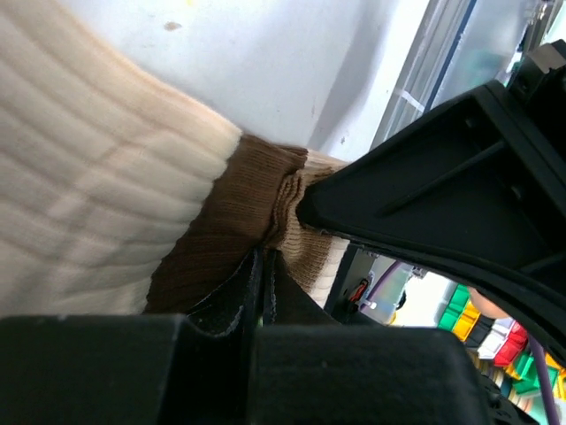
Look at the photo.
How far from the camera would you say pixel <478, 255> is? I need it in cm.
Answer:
Approximately 11.5 cm.
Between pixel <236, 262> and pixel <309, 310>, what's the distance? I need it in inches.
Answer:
Approximately 2.1 in.
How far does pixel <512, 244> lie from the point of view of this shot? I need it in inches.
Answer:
Approximately 4.4 in.
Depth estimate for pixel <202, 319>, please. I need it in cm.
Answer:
Approximately 7.5 cm.
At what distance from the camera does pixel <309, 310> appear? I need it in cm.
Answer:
Approximately 8.2 cm.
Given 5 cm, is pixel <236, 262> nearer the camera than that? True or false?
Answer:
False.
